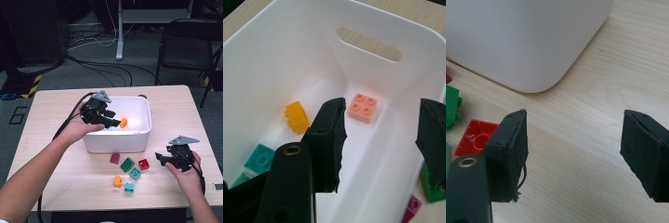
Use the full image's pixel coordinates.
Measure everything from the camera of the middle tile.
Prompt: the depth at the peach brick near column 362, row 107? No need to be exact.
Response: 12 in

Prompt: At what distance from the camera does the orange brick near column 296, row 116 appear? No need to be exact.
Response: 11 in

